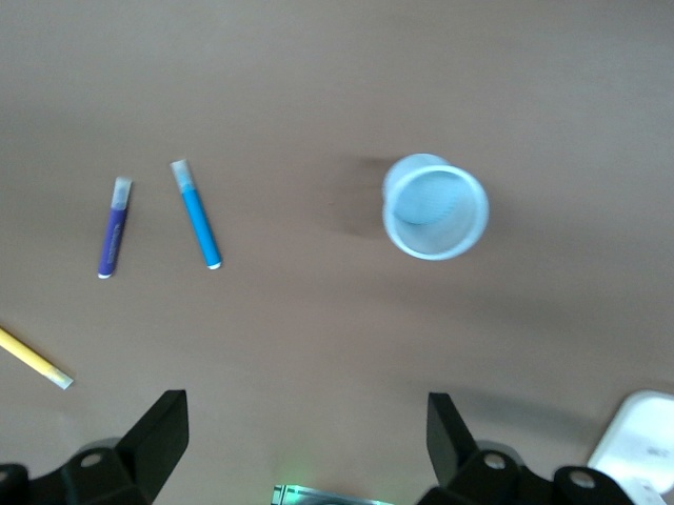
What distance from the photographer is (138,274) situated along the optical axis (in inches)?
20.25

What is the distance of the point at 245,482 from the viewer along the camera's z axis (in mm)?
642

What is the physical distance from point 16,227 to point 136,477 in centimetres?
52.4

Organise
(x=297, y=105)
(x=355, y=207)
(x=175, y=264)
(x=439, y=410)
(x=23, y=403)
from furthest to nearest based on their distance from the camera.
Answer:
(x=23, y=403) > (x=175, y=264) > (x=355, y=207) > (x=297, y=105) > (x=439, y=410)

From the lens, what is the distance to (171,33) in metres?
0.412

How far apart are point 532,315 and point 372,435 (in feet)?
0.929

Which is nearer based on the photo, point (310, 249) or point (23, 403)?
point (310, 249)

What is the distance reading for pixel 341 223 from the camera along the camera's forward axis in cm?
47.9

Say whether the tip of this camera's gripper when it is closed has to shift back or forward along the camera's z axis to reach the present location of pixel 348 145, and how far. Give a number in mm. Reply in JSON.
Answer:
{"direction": "forward", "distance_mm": 282}

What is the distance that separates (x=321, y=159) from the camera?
0.452 m

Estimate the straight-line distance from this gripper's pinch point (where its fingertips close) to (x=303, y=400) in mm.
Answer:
439

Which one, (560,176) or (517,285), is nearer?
(560,176)

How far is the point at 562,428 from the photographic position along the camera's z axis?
576 mm

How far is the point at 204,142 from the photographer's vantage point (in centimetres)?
45.1

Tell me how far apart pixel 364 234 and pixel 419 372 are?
212 mm

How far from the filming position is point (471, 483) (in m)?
0.096

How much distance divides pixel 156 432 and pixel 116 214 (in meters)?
0.420

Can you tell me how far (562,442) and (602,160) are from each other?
404 millimetres

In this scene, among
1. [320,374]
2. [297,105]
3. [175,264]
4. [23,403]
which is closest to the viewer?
[297,105]

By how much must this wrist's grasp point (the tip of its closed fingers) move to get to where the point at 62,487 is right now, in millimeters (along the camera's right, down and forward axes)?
(-57, -3, -65)

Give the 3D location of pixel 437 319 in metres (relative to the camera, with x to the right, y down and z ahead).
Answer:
(0.125, 0.083, 0.520)

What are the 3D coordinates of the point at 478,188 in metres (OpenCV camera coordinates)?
(0.124, -0.058, 0.363)

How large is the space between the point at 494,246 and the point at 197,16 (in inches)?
15.99

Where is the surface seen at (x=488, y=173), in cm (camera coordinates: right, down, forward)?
(16.4, -9.0, 45.0)

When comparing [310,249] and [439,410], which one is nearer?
[439,410]

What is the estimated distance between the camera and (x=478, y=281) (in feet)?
1.635

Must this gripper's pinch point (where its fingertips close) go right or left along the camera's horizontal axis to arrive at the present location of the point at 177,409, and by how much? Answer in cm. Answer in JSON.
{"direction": "left", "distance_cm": 4.5}
